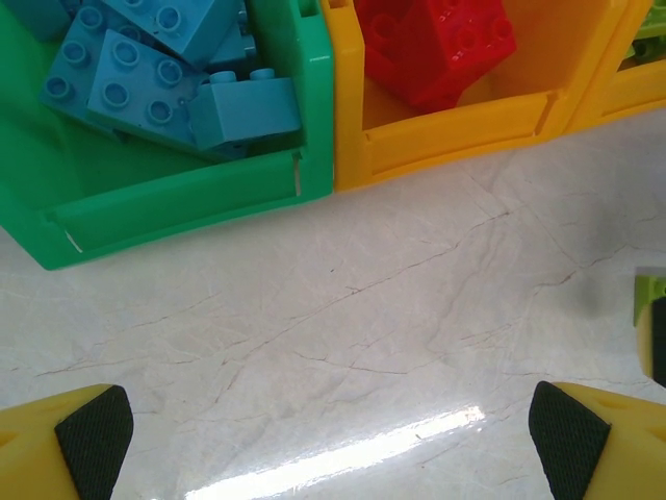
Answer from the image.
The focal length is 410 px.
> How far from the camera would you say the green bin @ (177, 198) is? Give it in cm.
~15.8cm.
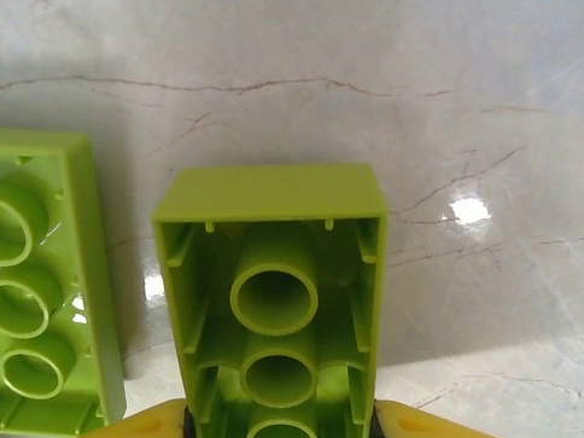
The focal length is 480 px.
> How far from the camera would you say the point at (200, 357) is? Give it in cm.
~8.0cm.
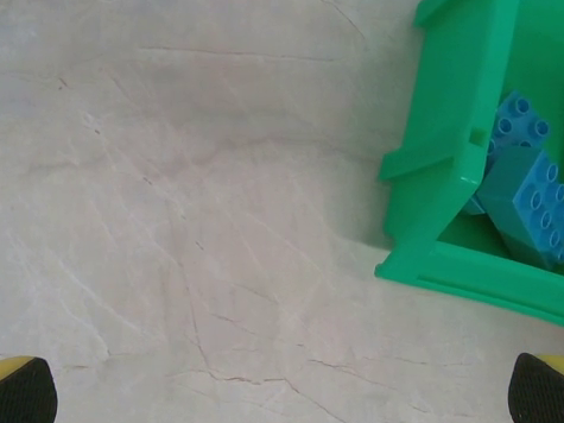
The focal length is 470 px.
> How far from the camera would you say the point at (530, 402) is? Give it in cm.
~8.7cm.
